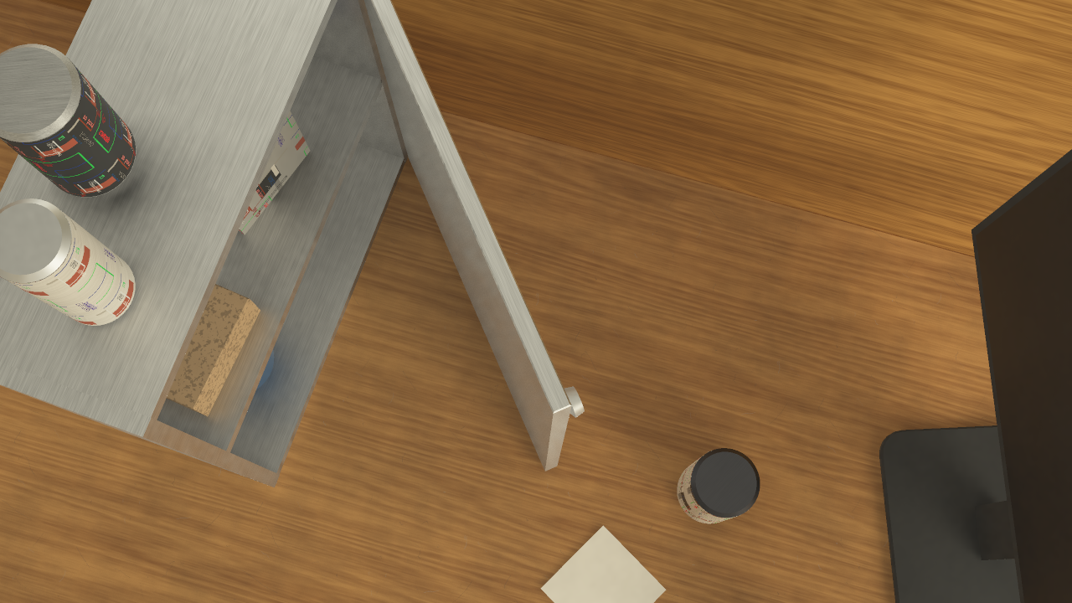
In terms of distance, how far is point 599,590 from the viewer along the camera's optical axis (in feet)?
4.173

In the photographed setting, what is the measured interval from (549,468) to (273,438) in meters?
0.289

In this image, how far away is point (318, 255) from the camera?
133.7cm

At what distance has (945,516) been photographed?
50.51 inches

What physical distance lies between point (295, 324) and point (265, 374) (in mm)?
65

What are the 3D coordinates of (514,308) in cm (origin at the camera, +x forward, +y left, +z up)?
(87.6, 1.5, -0.5)

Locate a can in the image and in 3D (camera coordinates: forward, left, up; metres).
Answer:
[718, 486], at (1.177, -0.173, -0.175)

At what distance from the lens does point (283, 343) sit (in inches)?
51.78

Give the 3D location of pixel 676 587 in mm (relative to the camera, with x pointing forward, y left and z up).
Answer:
(1275, -144, -294)

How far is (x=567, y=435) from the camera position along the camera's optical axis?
1.309 meters

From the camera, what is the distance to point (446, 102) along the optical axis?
1.732m

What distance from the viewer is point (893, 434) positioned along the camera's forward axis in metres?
1.302

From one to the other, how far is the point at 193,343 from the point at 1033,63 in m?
0.817

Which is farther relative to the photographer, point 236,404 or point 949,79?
point 949,79

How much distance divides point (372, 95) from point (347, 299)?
27.0cm

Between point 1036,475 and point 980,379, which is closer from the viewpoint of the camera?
point 1036,475

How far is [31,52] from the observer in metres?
0.786

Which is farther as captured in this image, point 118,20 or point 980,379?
point 980,379
